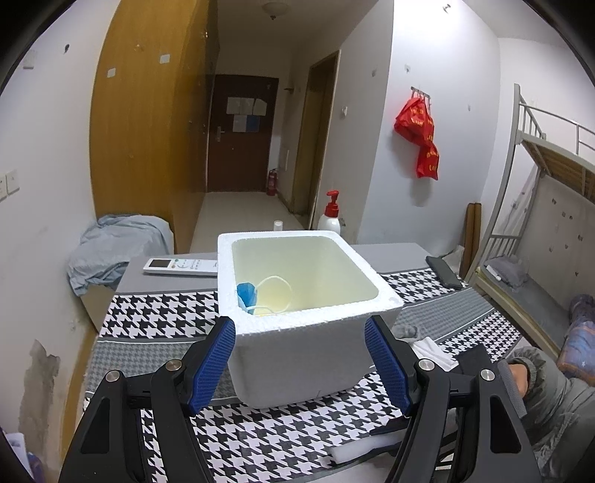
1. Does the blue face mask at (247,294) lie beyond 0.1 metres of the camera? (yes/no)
yes
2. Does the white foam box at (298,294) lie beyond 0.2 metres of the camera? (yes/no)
yes
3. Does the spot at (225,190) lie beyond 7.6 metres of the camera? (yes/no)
no
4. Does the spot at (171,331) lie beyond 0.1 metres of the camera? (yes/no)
yes
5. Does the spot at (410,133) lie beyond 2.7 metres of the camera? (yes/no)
no
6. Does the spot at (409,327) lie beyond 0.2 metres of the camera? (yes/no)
yes
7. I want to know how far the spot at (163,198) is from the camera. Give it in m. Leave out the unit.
1.188
